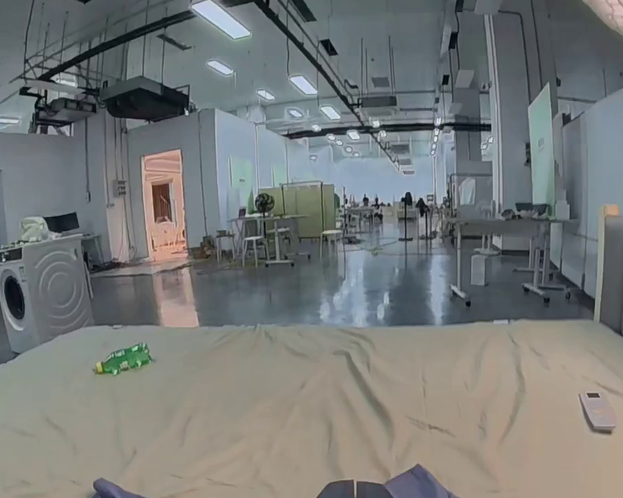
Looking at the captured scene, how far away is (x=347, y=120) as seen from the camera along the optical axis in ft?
25.36

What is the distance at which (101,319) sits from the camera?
3749 mm

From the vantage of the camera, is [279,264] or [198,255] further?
[198,255]

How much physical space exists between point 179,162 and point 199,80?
1720mm

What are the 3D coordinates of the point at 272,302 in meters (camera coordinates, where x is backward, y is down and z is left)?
(-3.815, 0.520, 0.390)

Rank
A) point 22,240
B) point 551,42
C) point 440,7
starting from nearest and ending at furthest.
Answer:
point 22,240 → point 551,42 → point 440,7

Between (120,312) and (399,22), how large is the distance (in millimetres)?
7104

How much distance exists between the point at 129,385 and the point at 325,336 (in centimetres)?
56.3

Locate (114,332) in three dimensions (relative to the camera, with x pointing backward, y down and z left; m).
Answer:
(-1.358, 0.289, 0.761)

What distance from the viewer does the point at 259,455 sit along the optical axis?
55.6 cm

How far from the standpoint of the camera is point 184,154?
294.39 inches

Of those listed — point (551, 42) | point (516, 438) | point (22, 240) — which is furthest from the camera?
point (551, 42)

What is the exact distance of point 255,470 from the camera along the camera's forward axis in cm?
51.3

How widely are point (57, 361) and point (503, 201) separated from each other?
19.343 feet

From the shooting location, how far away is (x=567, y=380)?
0.68 meters

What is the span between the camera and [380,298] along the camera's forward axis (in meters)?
3.60

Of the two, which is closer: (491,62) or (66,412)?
(66,412)

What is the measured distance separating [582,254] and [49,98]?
8.94 metres

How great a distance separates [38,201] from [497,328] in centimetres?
798.2

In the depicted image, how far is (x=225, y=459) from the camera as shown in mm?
546

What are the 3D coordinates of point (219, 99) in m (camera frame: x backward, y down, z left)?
(-7.747, -3.144, 1.937)

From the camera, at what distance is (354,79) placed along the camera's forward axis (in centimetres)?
779.0

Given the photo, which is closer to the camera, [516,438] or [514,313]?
[516,438]
